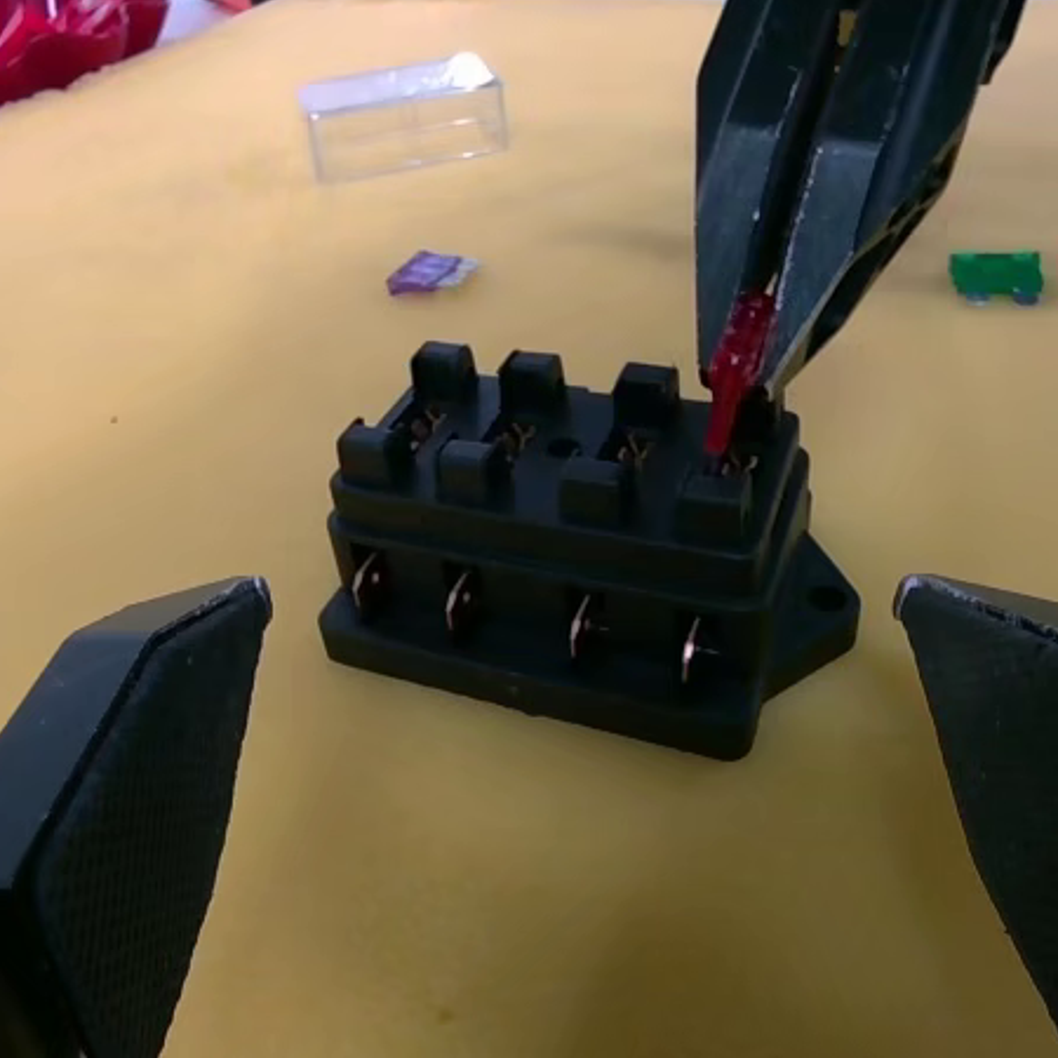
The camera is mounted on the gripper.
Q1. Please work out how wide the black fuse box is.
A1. roughly 2.0 inches

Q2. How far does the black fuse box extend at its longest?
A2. roughly 3.0 inches

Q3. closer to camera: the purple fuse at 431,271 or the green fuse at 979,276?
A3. the green fuse

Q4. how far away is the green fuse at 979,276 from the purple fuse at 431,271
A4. roughly 5.1 inches

